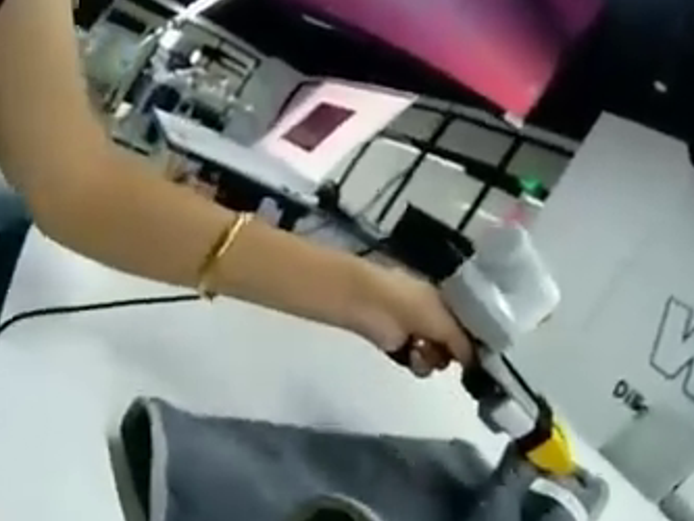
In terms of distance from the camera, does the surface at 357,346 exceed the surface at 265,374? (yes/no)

yes

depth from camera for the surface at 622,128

8.5 feet

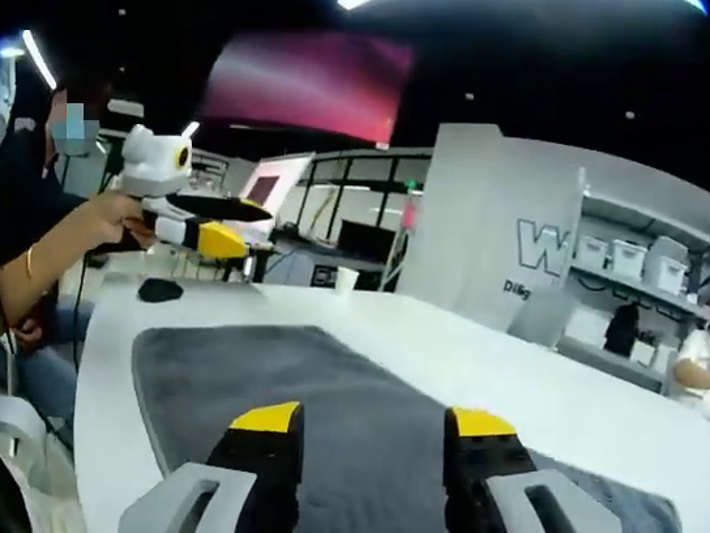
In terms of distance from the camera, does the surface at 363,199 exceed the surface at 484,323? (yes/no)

yes

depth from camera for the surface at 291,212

18.2 feet

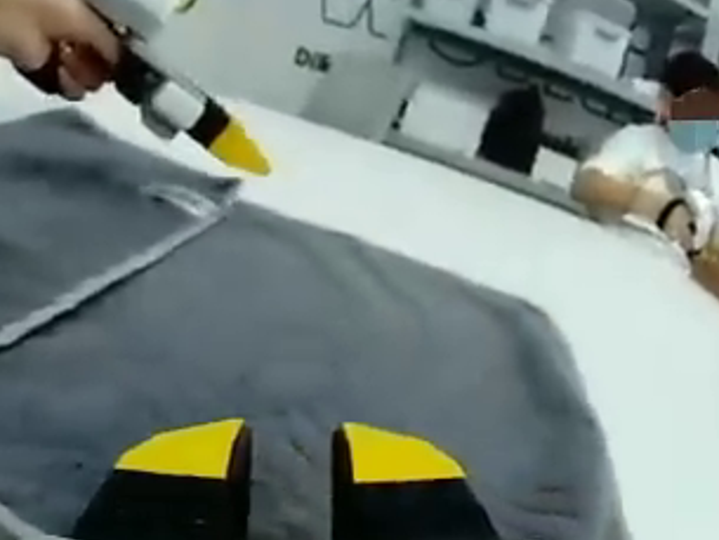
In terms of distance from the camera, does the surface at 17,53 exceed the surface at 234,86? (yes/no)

no

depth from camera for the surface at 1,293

0.5 feet

